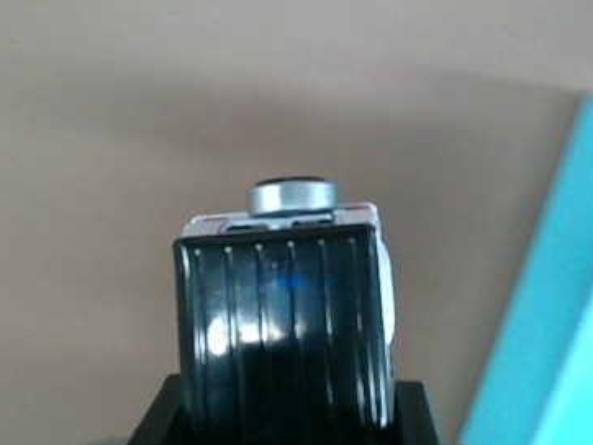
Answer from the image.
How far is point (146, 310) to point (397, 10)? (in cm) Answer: 23.5
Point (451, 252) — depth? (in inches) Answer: 15.6
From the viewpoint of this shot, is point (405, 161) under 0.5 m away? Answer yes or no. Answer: Yes.
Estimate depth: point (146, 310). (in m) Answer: 0.402
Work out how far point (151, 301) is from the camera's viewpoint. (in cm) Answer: 40.1
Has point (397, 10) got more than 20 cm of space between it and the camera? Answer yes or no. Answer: Yes.
